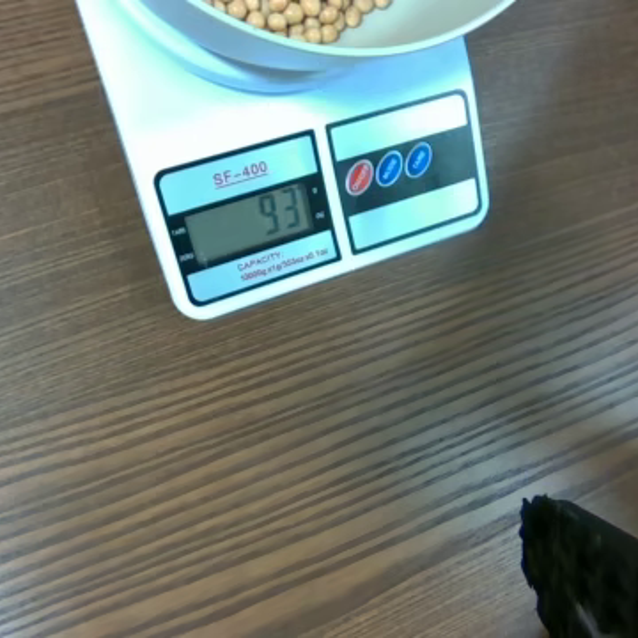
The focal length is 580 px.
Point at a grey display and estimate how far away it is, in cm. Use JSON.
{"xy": [263, 218], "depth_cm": 23.4}
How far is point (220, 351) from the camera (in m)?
0.25
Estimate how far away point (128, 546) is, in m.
0.25
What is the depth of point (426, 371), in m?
0.28
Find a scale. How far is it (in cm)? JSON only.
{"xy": [311, 171], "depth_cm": 23.5}
